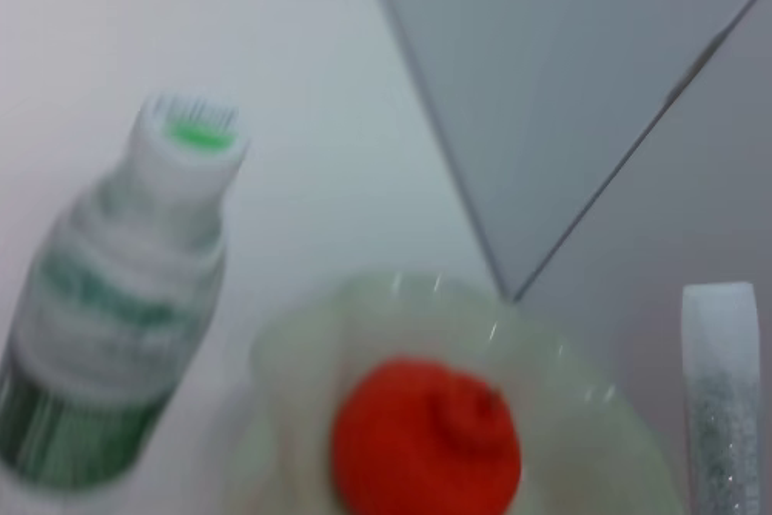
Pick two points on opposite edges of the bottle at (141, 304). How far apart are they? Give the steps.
Physical size ≈ 5.8 cm
Opposite edges: (31, 264), (206, 328)
Size in the image = √((206 − 31)² + (328 − 264)²) = 186 px
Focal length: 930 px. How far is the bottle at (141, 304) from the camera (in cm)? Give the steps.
Depth = focal length × physical size / size in the image = 930 × 5.8 / 186 = 29.0 cm
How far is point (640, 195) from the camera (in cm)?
49.3
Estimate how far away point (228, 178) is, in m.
0.279
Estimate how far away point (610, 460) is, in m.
0.462
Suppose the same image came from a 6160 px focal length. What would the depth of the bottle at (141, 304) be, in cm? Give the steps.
Depth = focal length × physical size / size in the image = 6160 × 5.8 / 186 = 192.1 cm
